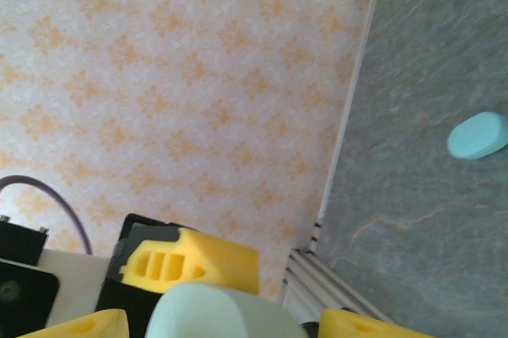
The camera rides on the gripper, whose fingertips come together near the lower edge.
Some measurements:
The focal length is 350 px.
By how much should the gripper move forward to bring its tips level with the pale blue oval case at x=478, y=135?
About 291mm, forward only.
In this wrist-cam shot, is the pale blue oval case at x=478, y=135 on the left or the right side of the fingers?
Right, no doubt.
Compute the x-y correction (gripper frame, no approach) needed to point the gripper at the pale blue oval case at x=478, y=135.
Move the gripper 271mm right and 35mm down.
